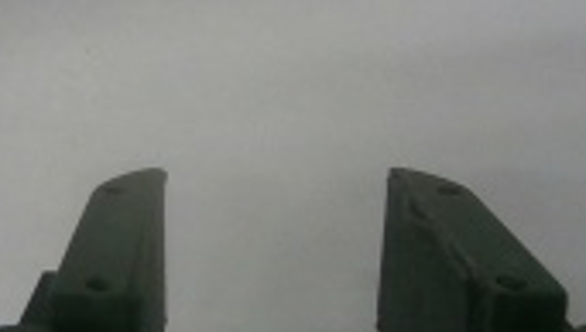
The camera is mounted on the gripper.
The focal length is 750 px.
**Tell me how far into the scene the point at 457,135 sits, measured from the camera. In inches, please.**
5.1 inches

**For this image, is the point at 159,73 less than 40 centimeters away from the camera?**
yes

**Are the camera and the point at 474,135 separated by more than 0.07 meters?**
yes

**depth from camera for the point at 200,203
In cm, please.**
14.0 centimeters

